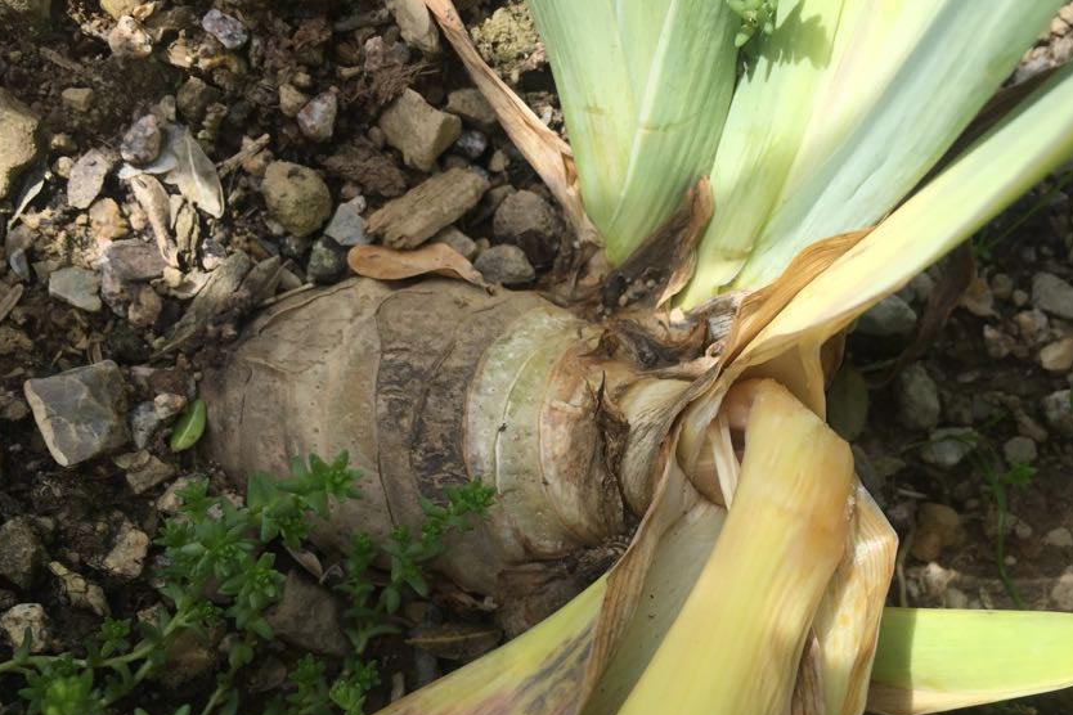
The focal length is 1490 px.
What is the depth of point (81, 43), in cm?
20.3
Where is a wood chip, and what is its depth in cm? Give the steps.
Pixel: (412, 262)
Edge pixels: (349, 260), (475, 268)
Apparent span = √((475 - 349)² + (268 - 260)²) = 126 px
Real span ≈ 1.8 cm
Distance = focal length × real span / apparent span = 1490 × 1.8 / 126 = 21.3 cm
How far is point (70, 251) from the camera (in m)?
0.198
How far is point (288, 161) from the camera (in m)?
0.213
